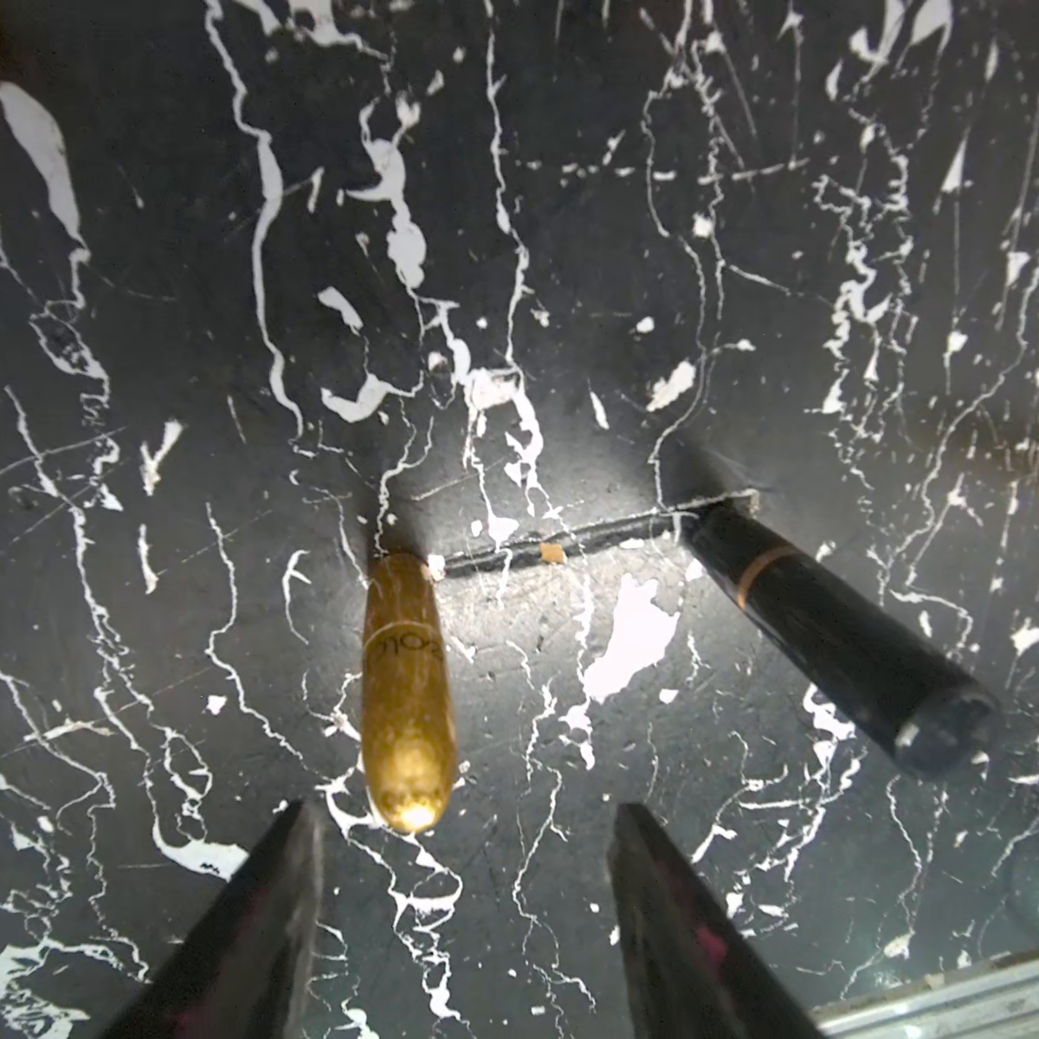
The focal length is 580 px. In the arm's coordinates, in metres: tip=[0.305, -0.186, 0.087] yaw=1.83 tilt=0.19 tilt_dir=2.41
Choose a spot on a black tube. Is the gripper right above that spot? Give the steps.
Black tube: pixel (887, 680)
Spot straight below the gripper: (464, 781)
Error right in the picture ≈ 0.077 m
Error up in the picture ≈ 0.016 m
Picture right, in the arm's axes = (cos(yaw), sin(yaw)) = (cos(1.83), sin(1.83)) = (-0.256, 0.967)
Picture up, in the arm's axes = (-sin(yaw), cos(yaw)) = (-0.967, -0.256)
Move = error right × picture right + error up × picture up = 0.077 × (-0.256, 0.967) + 0.016 × (-0.967, -0.256) = (-0.035, 0.070) m
New position = tip + move = (0.305, -0.186) + (-0.035, 0.070) = (0.270, -0.116) m
Distance to move = √((-0.035)² + 0.070²) = 0.078 m
Lined up (within 0.02 m)? 0.078 ≥ 0.02, so no
